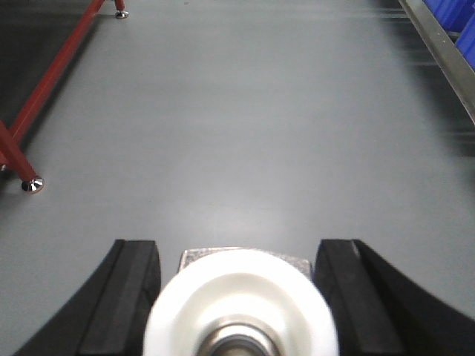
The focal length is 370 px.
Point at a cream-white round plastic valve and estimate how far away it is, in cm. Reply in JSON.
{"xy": [248, 288], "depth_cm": 11.0}
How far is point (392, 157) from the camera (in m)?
1.565
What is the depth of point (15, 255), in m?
1.244
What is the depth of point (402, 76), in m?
1.975
